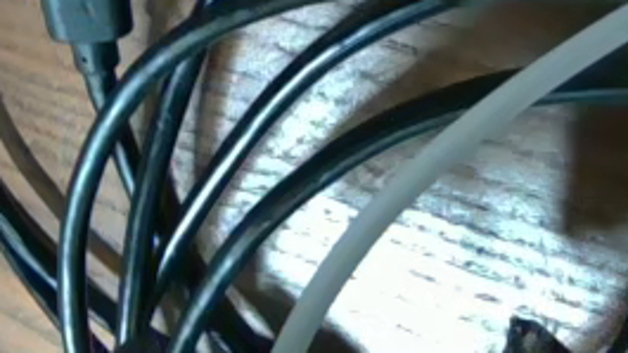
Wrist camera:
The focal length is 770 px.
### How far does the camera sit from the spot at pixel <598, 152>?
10.4 centimeters

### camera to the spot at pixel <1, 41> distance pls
13.5 centimeters

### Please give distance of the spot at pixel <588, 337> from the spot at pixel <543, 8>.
4.9 centimeters

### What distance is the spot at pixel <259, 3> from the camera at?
9.8 centimeters

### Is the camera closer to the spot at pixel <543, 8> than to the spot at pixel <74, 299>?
Yes

